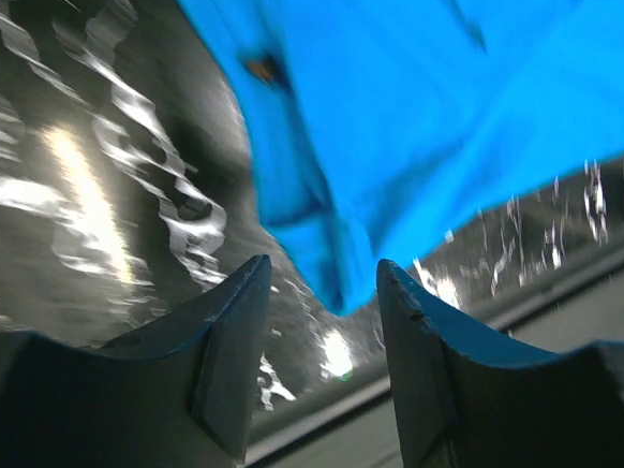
Prompt: The gripper needs to line up with the bright blue t-shirt at (457, 81); what side-to-side move does that take (meters)?
Response: Right 0.074 metres.

Prompt: Guess how far the bright blue t-shirt at (457, 81) is from the lens. [meters]
Response: 0.235 metres.

